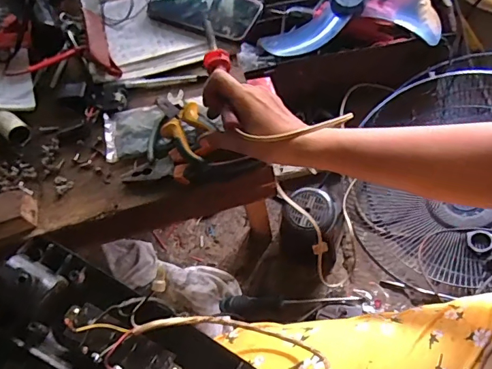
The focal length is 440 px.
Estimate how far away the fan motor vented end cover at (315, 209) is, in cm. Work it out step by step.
Edges: (283, 211), (339, 210)
Actual size ≈ 9.3 cm
Size in the image = √((339 − 283)² + (211 − 210)²) = 56 px
Distance from the camera = focal length × actual size / size in the image = 440 × 9.3 / 56 = 73.1 cm
